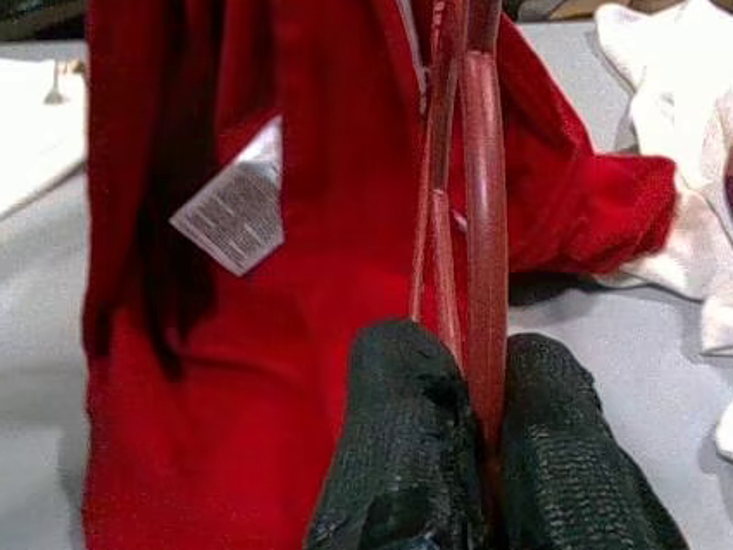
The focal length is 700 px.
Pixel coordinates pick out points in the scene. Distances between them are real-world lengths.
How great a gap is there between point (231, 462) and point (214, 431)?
18 millimetres

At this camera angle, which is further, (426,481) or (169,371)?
(169,371)

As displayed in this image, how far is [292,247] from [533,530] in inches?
10.03

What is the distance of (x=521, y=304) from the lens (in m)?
0.31

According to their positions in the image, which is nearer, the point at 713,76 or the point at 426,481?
the point at 426,481

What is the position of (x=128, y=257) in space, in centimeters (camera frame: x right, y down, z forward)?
(-9.8, -0.7, 29.5)

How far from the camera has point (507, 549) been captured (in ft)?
0.21

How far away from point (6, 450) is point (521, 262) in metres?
0.23

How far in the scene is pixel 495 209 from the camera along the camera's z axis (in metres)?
0.08

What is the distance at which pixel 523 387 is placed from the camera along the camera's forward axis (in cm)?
7.7

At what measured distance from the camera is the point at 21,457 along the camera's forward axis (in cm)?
28.2

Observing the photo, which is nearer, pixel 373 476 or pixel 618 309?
pixel 373 476

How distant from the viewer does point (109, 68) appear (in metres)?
0.26

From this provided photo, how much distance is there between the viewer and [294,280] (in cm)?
30.9

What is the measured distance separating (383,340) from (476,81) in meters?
0.04

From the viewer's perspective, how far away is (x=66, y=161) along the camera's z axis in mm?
558

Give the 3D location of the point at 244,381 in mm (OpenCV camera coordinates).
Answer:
(-50, 44, 289)
